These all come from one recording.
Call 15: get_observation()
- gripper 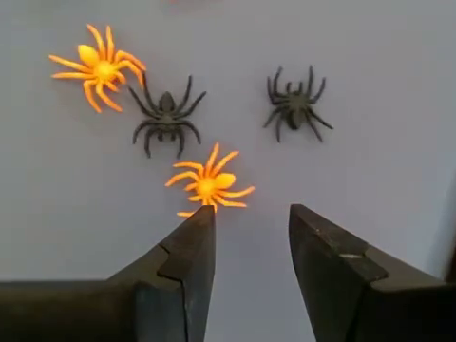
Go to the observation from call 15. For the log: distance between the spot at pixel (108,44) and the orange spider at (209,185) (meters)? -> 0.067 m
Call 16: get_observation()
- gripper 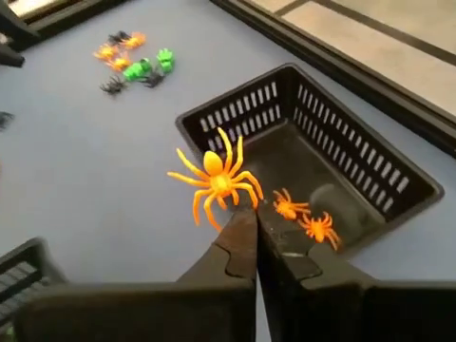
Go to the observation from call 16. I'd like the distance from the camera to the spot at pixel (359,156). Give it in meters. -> 0.223 m
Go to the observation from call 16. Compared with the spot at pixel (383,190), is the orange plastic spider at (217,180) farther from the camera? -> No
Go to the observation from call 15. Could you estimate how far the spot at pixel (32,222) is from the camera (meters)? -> 0.112 m
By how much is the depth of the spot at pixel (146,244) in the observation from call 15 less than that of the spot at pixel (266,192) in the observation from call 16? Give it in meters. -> 0.130 m
